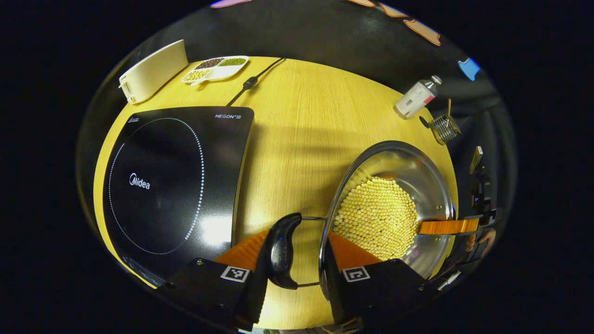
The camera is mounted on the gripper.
Operator: Estimate depth: the pot seen at (394, 162). Measure in meters. Leave out the unit.
Robot: 0.174
Operator: What is the distance between the camera and the induction cooktop (meters)? Leave out the unit.
Robot: 0.113
Operator: Find the wooden table. Give the pixel, then the depth in meters.
Robot: (297, 125), 0.222 m
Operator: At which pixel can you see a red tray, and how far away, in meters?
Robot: not found
